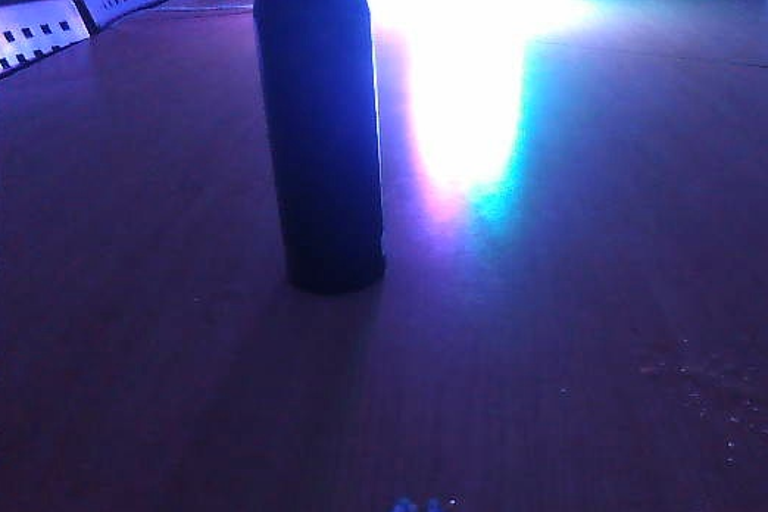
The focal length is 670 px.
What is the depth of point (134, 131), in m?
0.722
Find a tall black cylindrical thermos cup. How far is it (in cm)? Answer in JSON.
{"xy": [312, 13], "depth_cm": 34.2}
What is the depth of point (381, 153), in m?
0.665
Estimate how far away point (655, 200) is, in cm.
56.6
